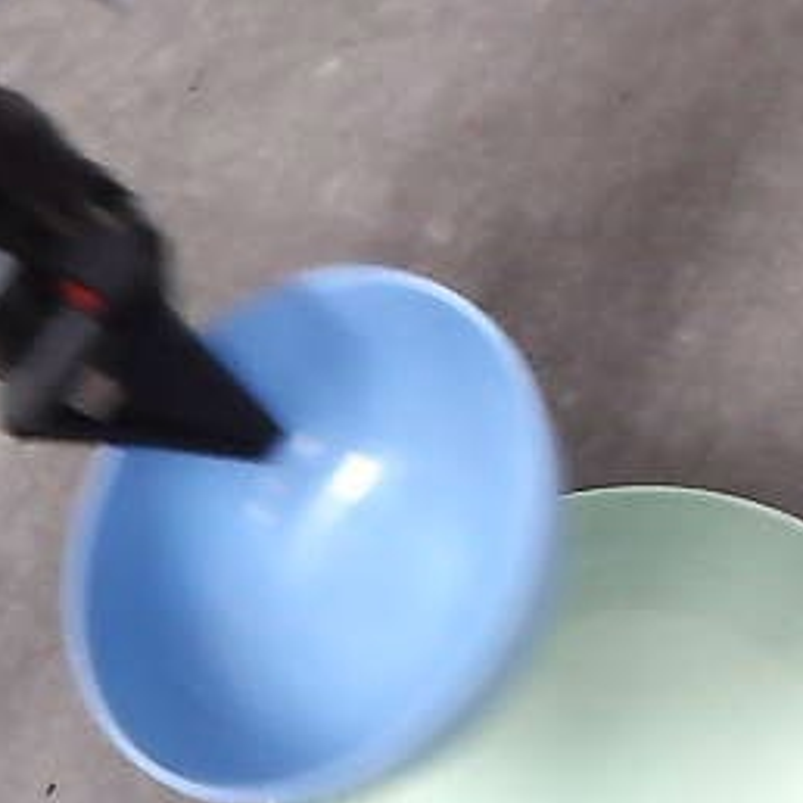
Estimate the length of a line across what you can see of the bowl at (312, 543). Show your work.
Physical span ~ 14.5 cm
Edge pixels: (135, 763), (499, 330)
Span in the image = sqrt((499 - 135)**2 + (763 - 330)**2) = 566 px
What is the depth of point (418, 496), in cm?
38.9
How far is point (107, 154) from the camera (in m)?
0.704
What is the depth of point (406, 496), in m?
0.392
